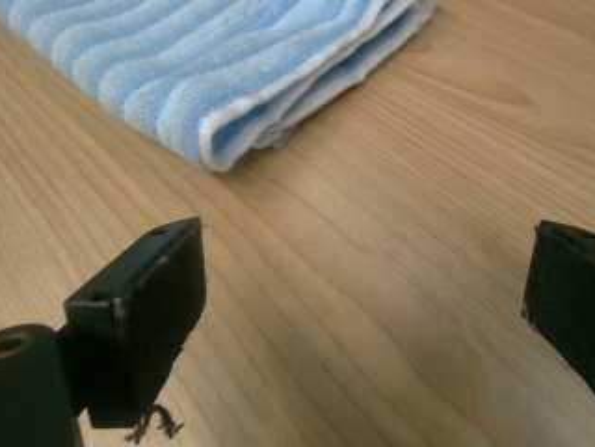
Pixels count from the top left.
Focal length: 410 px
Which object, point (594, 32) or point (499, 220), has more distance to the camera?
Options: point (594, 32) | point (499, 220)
point (594, 32)
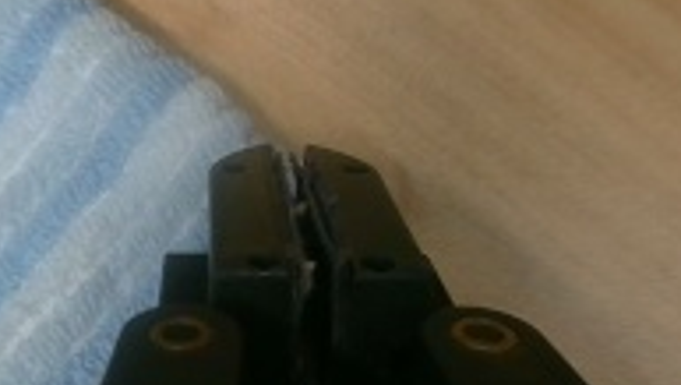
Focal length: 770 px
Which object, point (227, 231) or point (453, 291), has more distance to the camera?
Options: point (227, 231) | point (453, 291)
point (453, 291)
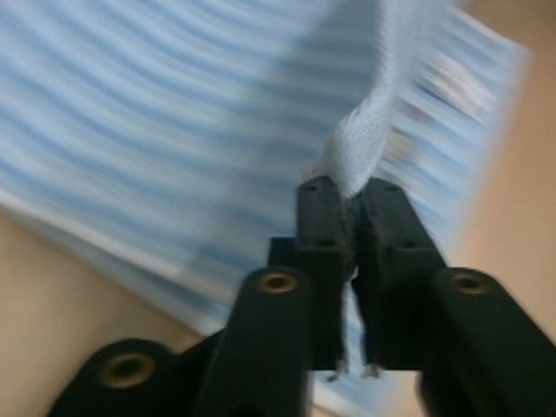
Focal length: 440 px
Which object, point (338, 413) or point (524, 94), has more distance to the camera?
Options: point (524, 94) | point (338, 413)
point (524, 94)
